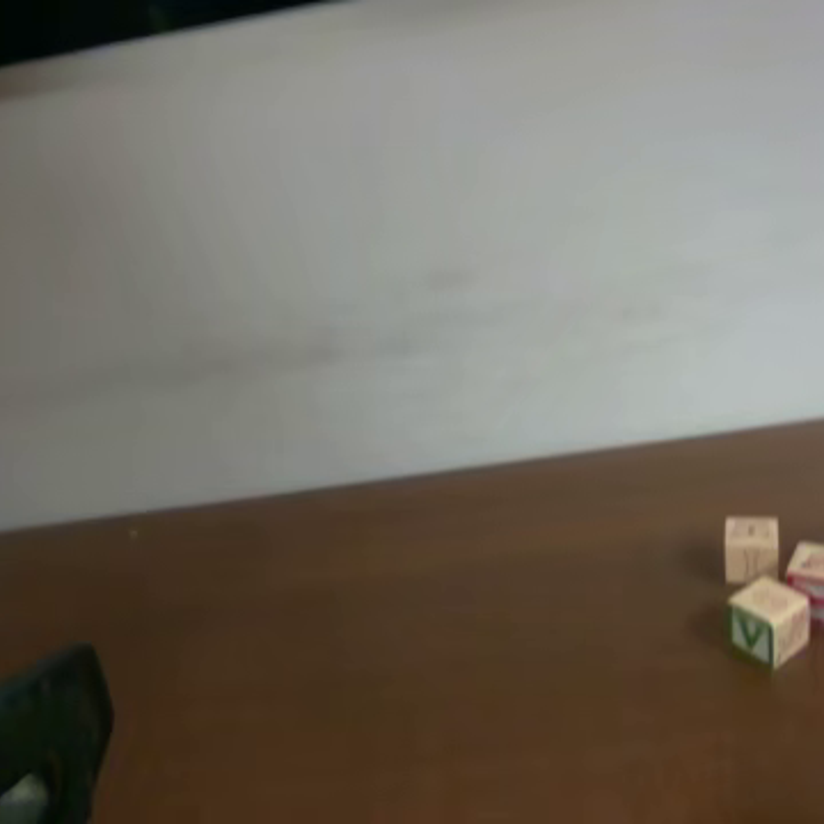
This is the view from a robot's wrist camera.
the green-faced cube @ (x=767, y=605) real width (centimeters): 4.4
